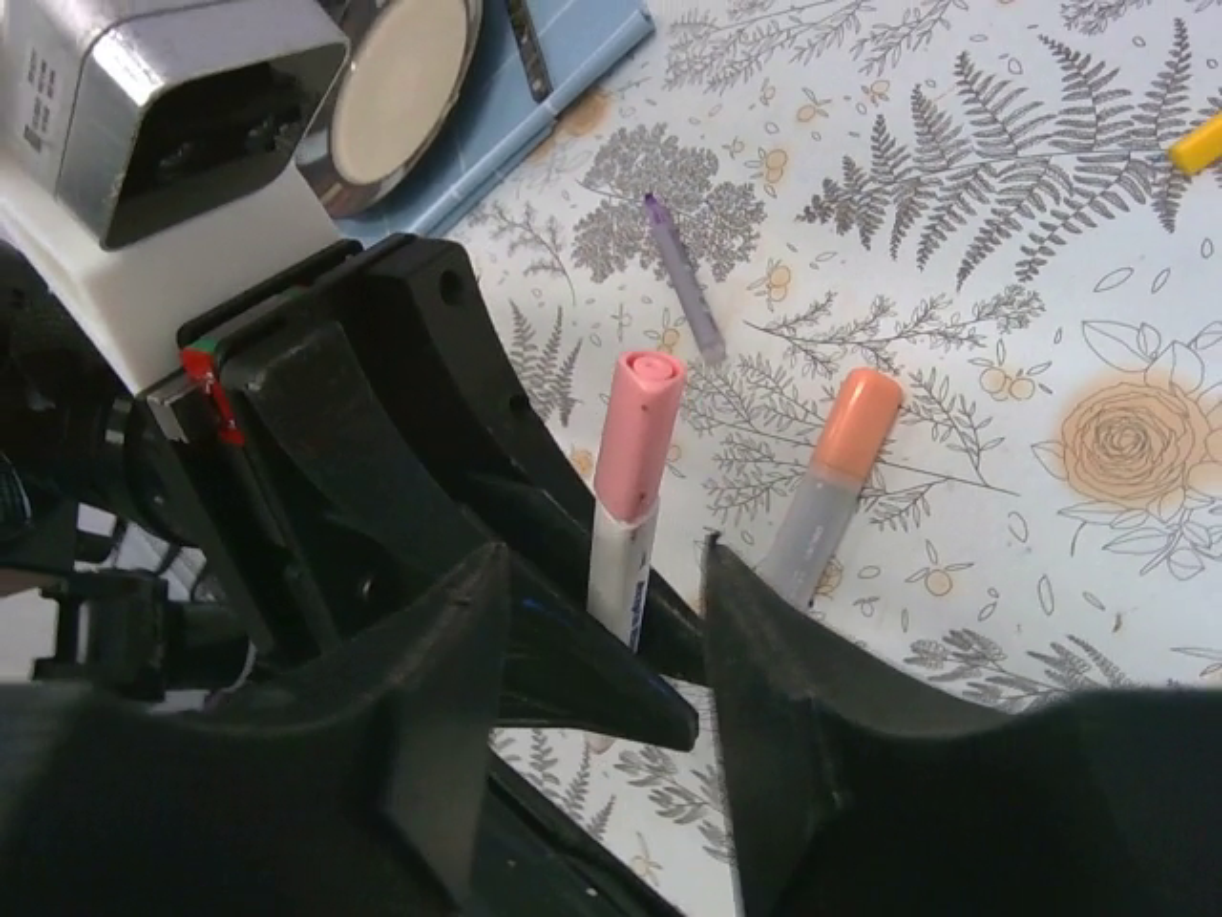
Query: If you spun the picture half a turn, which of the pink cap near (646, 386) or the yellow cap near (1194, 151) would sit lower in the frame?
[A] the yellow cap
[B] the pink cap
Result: A
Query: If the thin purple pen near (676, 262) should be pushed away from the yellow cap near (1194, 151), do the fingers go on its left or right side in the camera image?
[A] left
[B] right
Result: B
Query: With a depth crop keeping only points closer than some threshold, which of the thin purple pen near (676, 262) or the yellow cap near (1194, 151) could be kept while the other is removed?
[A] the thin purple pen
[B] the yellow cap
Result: B
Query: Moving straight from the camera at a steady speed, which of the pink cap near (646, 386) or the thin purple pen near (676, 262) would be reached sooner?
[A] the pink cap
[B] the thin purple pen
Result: A
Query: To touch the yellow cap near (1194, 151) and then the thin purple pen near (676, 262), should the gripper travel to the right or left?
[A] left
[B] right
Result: A
